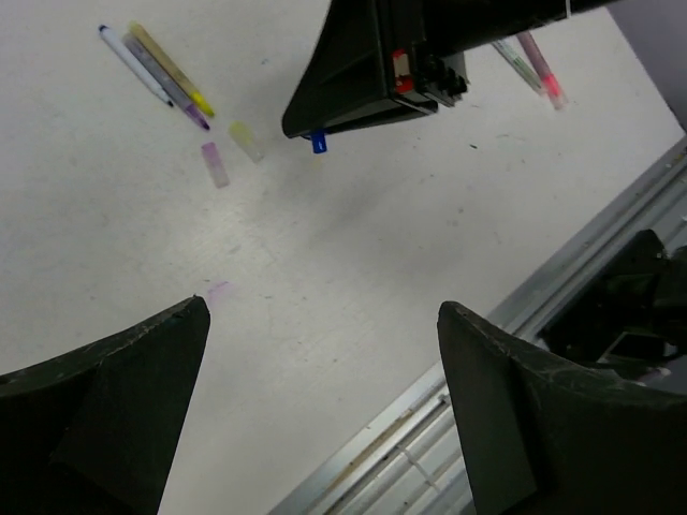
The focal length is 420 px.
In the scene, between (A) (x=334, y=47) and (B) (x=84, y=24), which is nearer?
(A) (x=334, y=47)

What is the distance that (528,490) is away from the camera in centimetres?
7.9

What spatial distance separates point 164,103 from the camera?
0.379m

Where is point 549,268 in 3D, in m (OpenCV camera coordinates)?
(0.240, 0.008, 0.471)

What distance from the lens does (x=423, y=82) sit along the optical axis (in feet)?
0.637

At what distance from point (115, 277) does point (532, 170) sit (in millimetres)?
443

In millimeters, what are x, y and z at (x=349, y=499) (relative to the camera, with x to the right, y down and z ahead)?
(13, 229, 403)

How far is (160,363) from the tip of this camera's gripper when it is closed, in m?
0.057

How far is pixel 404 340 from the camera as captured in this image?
0.421m

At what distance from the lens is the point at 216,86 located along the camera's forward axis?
1.286 ft

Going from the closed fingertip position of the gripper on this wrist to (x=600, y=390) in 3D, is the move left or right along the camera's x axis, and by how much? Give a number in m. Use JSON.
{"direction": "right", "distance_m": 0.049}

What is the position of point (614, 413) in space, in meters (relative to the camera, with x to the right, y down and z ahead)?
(0.036, 0.020, 0.054)

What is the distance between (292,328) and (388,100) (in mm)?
247

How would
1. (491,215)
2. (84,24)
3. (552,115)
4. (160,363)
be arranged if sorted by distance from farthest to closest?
(552,115), (491,215), (84,24), (160,363)

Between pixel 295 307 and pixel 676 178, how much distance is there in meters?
0.519

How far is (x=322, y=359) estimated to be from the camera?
0.399 meters

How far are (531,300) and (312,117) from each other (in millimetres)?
349

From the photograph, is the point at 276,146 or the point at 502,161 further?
the point at 502,161

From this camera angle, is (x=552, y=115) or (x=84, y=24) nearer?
(x=84, y=24)

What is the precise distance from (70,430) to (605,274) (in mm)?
547

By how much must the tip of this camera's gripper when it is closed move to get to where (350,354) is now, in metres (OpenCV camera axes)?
(0.020, 0.073, 0.257)

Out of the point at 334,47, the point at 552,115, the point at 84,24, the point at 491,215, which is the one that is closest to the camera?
the point at 334,47

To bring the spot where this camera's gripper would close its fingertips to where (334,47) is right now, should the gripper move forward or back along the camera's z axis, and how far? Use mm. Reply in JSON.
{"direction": "forward", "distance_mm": 73}

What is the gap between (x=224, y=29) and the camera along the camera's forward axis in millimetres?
397

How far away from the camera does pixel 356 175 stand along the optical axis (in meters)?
0.421

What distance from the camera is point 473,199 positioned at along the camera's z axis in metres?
0.452

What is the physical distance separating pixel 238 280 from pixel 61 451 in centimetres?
31.5
